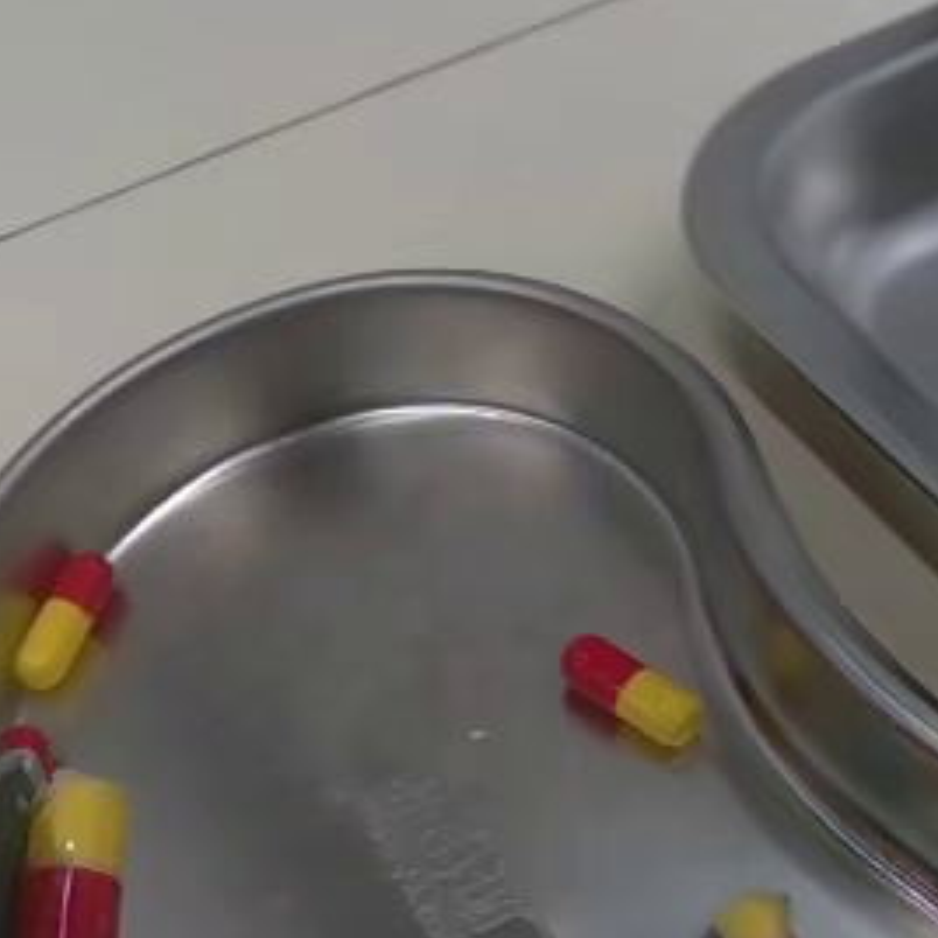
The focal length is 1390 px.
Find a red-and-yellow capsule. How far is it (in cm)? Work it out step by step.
Position in the image: (607, 677)
Edges: (564, 650), (699, 731)
Apparent span = sqrt((699 - 564)^2 + (731 - 650)^2) = 157 px
Real span: about 1.9 cm
Distance from the camera = focal length * real span / apparent span = 1390 * 1.9 / 157 = 16.8 cm
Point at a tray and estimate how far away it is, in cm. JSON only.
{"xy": [418, 897], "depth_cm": 15.6}
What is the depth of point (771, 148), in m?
0.195
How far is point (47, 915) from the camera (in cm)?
9.7
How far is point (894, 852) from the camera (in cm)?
14.6
